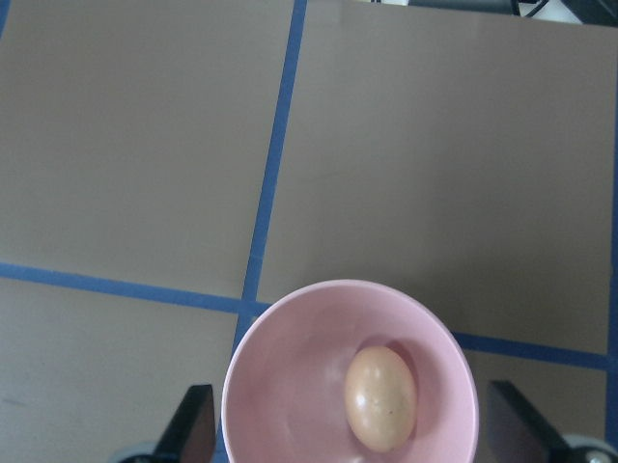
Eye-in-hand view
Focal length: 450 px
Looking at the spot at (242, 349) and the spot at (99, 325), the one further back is the spot at (99, 325).
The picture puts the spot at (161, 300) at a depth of 308 mm.
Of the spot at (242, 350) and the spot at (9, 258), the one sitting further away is the spot at (9, 258).
